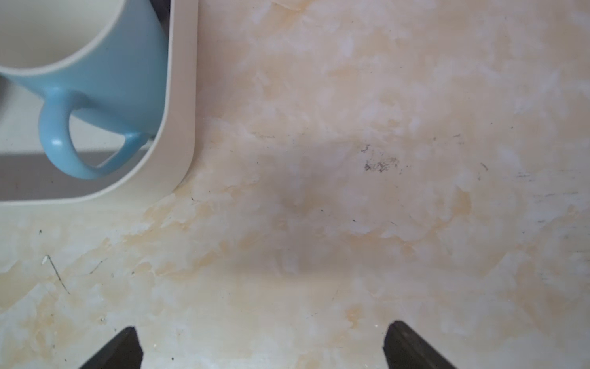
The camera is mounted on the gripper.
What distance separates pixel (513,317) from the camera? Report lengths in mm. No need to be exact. 204
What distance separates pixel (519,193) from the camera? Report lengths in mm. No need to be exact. 223
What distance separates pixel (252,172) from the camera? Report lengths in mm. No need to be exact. 210
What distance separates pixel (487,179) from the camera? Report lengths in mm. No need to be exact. 223
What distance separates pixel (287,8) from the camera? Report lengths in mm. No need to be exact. 242
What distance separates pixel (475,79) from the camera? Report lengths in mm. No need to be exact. 240
